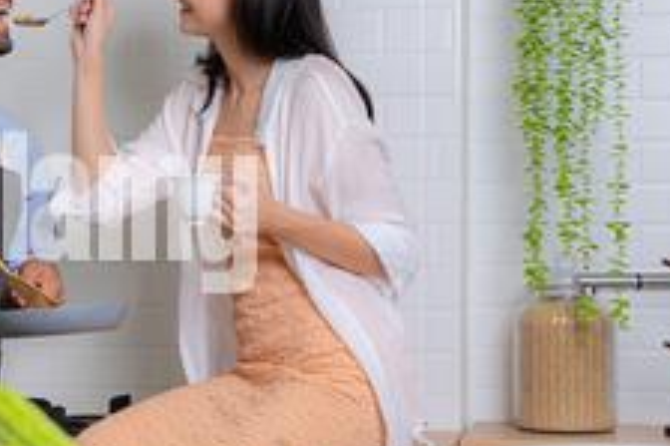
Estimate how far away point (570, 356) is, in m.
4.059
